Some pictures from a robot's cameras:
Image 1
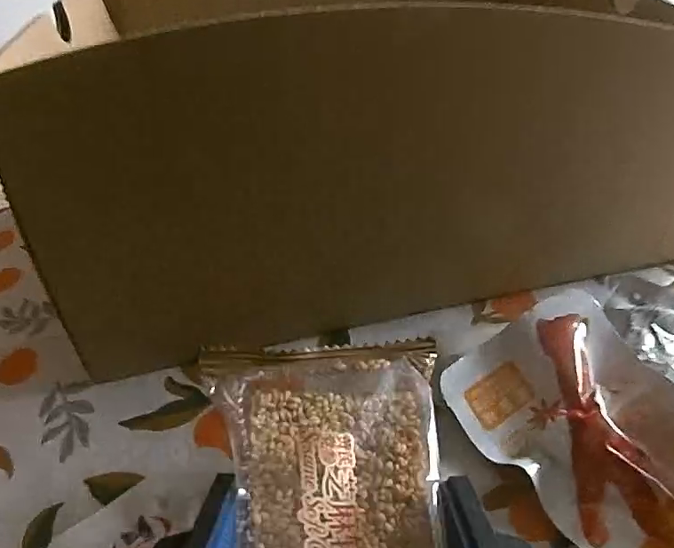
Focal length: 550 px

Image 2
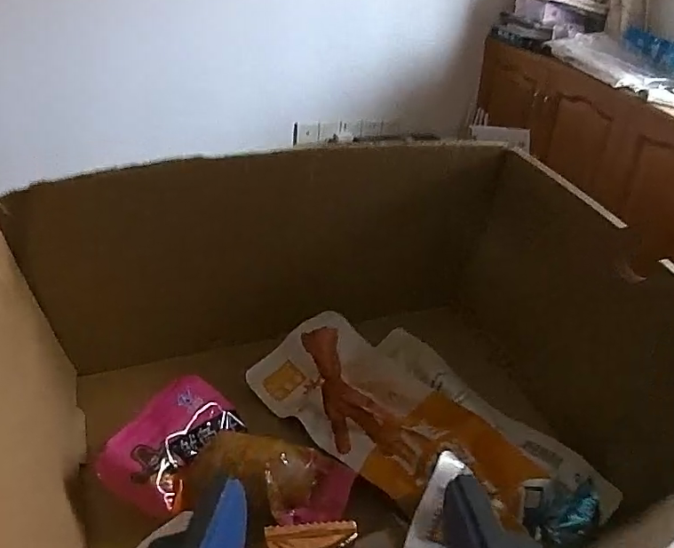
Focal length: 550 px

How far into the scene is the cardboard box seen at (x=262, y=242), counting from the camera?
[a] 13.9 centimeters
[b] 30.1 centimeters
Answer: [b]
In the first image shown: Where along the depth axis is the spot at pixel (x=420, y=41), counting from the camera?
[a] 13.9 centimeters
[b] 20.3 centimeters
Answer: [a]
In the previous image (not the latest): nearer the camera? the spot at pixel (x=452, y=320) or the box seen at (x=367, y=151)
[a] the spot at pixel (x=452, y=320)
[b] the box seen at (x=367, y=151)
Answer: [b]
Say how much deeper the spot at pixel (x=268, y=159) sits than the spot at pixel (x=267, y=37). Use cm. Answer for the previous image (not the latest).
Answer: 2.4 centimeters
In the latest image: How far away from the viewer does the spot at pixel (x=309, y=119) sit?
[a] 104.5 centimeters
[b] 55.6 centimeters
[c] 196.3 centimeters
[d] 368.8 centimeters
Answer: [c]
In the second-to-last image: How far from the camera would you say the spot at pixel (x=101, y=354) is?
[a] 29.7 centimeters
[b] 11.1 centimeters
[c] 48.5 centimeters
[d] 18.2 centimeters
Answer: [d]
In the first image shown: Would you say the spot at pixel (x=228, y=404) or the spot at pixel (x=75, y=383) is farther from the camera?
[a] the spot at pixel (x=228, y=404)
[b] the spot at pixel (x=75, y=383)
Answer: [b]
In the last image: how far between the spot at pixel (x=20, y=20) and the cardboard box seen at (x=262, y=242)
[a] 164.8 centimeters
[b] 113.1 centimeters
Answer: [a]
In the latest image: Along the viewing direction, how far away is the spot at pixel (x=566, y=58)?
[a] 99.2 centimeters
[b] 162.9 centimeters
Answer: [b]
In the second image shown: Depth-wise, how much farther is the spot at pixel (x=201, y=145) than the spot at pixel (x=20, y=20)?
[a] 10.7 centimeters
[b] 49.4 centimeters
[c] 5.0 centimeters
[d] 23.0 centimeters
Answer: [b]
